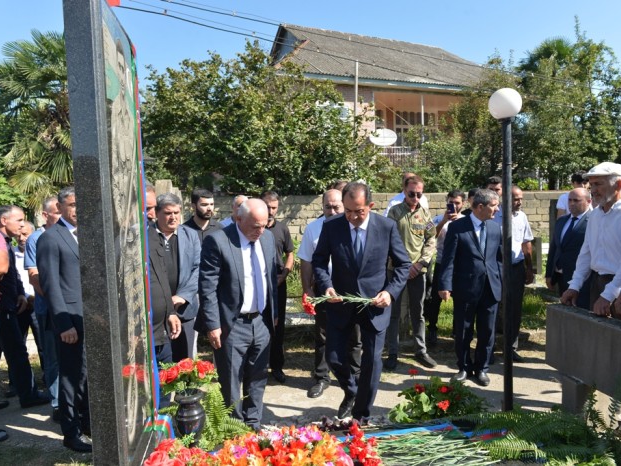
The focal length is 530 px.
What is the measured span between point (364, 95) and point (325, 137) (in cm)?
1227

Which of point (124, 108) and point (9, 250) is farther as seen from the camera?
point (9, 250)

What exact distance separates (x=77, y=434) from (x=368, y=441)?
2.84m

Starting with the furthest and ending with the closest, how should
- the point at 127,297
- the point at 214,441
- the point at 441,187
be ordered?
the point at 441,187
the point at 214,441
the point at 127,297

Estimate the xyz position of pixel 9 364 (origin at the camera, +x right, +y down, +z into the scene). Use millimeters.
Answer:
(-2974, 1299, 5205)

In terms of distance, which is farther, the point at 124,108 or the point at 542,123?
the point at 542,123

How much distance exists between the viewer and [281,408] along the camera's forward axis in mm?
5175

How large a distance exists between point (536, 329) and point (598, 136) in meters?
16.1

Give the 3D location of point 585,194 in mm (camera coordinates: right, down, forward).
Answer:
(3046, -427, 5866)

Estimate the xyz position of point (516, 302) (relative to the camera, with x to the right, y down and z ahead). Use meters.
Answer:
(2.46, 0.83, 6.31)

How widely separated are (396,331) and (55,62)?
11.0 meters

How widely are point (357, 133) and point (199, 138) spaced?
160 inches

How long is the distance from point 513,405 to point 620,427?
3.84 feet

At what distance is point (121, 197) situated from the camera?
6.11 ft

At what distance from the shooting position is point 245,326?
417 centimetres

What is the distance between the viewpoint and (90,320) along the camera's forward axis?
156cm

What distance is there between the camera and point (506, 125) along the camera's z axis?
4445mm

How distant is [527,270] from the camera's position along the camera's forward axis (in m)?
6.68

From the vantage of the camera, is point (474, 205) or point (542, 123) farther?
point (542, 123)

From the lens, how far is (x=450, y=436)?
10.1 feet

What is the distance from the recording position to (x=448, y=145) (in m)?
18.1

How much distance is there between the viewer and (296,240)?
39.0ft

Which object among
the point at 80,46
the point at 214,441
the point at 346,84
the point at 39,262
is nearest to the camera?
the point at 80,46
